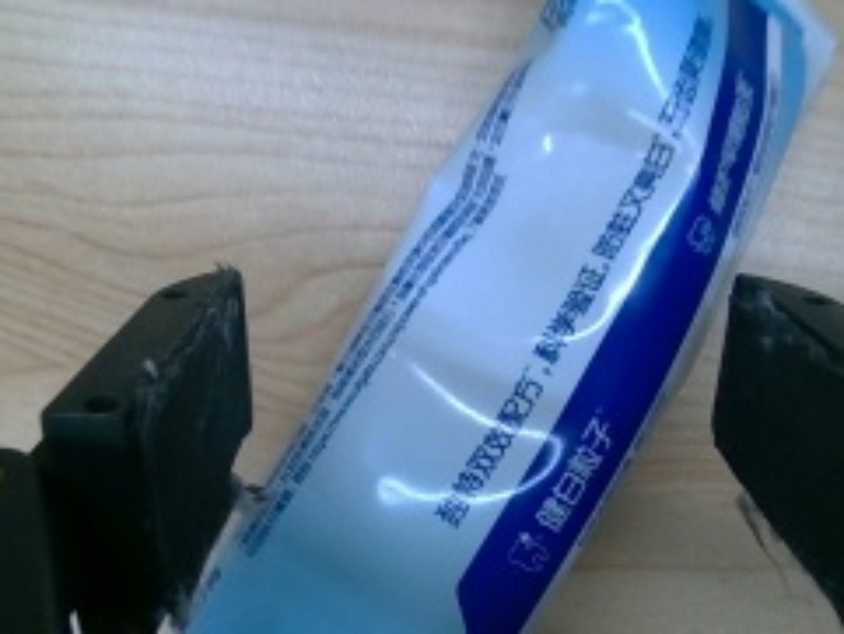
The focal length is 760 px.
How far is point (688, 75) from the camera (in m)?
0.10
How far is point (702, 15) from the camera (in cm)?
10.7
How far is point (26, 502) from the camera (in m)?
0.06
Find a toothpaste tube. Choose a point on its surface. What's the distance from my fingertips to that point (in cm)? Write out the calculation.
Where the fingertips would meet: pixel (482, 341), depth: about 11.2 cm
Toothpaste tube: pixel (523, 341), depth: about 10.0 cm
Forward = object depth - fingertip depth = 10.0 - 11.2 = -1.2 cm
Right of the fingertips: about 0.4 cm
Down from the fingertips: about -0.1 cm
Straight-line distance = sqrt(forward^2 + right^2 + down^2) = sqrt((-1.2)^2 + 0.4^2 + (-0.1)^2) = 1.3 cm
